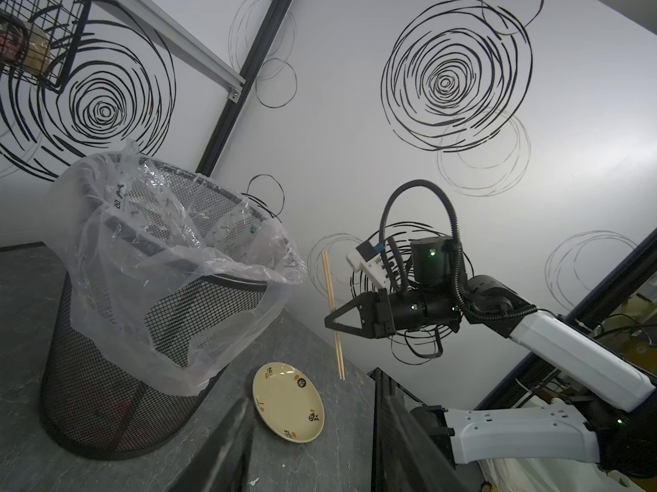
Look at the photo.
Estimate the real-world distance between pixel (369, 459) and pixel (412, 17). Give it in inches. 35.5
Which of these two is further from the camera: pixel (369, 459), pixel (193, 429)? pixel (369, 459)
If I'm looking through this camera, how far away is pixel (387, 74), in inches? 27.1
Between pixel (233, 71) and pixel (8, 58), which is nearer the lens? pixel (8, 58)
